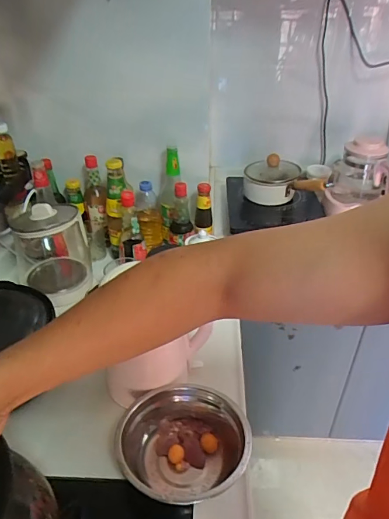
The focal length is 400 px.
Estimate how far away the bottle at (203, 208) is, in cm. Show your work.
Edge pixels: (206, 182), (206, 232)
True size ≈ 13.4 cm
Apparent size = 232 - 182 = 50 px
Depth = focal length × true size / apparent size = 400 × 13.4 / 50 = 107.2 cm
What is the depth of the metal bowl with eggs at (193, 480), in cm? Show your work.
Edge pixels: (114, 444), (252, 444)
True size ≈ 20.8 cm
Apparent size = 252 - 114 = 138 px
Depth = focal length × true size / apparent size = 400 × 20.8 / 138 = 60.3 cm
